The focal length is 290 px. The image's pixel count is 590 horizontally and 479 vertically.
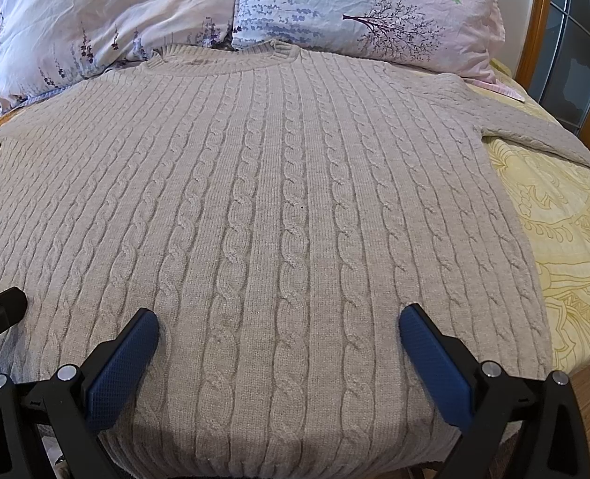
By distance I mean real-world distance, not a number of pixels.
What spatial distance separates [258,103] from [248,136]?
0.06 m

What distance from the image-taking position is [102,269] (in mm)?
118

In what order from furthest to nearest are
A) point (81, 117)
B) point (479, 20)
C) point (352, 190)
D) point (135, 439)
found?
point (479, 20) → point (81, 117) → point (352, 190) → point (135, 439)

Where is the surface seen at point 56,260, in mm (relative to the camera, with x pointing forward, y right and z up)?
(118, -129, -13)

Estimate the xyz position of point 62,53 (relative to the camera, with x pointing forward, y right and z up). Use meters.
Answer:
(0.267, -0.360, 0.289)

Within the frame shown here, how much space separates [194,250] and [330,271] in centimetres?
6.3

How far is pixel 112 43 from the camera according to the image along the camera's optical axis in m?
0.29

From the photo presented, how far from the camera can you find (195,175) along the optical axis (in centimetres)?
16.4

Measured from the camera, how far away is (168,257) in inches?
4.96

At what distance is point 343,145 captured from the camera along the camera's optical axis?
0.19 m

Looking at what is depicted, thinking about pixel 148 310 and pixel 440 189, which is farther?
pixel 440 189

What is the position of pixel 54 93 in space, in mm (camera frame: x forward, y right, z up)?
(329, -426, 256)

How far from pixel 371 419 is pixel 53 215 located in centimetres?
20.6

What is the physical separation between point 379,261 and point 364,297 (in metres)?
0.02

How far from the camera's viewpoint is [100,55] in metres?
0.30

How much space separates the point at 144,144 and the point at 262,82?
140 millimetres

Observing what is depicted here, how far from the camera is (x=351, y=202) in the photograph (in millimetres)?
154

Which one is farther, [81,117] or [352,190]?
[81,117]

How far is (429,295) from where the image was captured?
121mm

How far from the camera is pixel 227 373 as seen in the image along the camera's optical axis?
9.8cm

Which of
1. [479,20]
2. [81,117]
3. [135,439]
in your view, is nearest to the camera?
[135,439]

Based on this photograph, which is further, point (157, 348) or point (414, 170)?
point (414, 170)

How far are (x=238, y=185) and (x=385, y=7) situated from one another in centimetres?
33.5
